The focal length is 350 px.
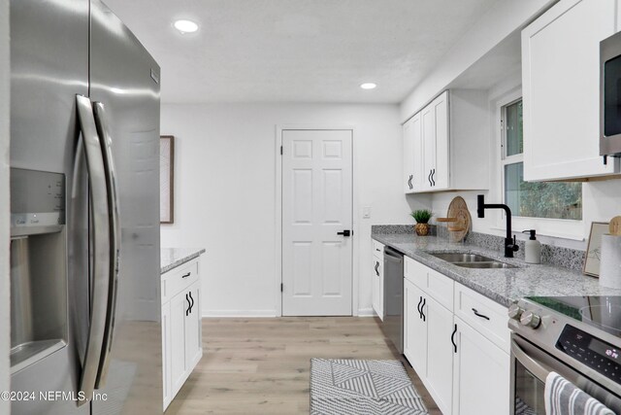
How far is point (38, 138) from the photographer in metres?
0.68

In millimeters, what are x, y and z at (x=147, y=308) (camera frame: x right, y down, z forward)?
(-545, 338, 1180)

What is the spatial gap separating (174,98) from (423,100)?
8.59 ft

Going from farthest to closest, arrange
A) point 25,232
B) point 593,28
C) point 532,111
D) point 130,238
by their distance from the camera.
point 532,111 > point 593,28 > point 130,238 > point 25,232

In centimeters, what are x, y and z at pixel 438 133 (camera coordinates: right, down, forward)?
(110, -63, 303)

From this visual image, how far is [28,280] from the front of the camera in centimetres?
68

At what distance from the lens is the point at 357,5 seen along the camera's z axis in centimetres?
207

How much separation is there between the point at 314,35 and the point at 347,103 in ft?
5.49

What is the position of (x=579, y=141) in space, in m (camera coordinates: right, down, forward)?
(1.08, -0.26, 1.41)

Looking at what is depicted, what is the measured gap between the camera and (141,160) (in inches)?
44.8

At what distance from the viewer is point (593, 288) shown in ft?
4.74

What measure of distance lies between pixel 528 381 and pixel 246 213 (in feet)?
10.7

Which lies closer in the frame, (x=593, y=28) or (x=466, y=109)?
(x=593, y=28)

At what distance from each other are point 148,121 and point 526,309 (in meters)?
1.46

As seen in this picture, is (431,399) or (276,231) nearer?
(431,399)

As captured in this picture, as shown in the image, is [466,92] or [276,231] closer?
[466,92]

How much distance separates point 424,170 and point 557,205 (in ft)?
4.32

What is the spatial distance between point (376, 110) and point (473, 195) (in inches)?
61.5

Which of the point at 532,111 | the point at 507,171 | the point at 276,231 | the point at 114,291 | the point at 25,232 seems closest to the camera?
the point at 25,232

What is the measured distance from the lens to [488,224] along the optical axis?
9.48ft

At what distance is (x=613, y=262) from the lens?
56.0 inches

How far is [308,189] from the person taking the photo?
405 cm

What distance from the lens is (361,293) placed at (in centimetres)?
405
